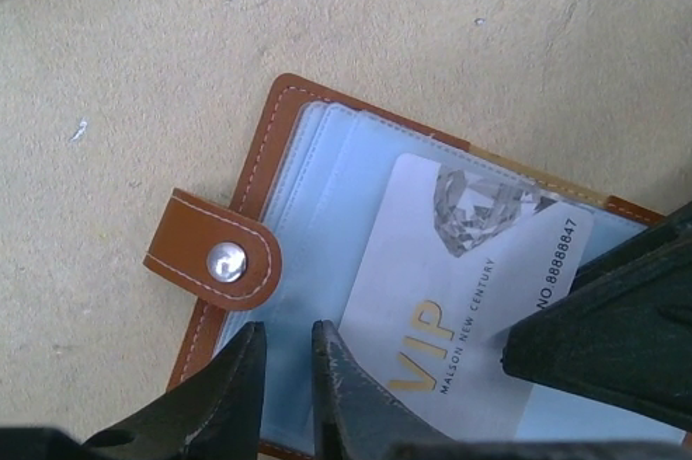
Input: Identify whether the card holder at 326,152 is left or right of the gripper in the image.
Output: Right
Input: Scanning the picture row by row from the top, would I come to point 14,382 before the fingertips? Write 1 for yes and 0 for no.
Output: 0
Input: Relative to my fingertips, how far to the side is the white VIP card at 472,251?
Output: 2.0 inches right
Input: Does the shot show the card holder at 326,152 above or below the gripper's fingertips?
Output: Above
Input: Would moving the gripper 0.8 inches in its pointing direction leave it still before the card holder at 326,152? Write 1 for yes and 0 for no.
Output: 1
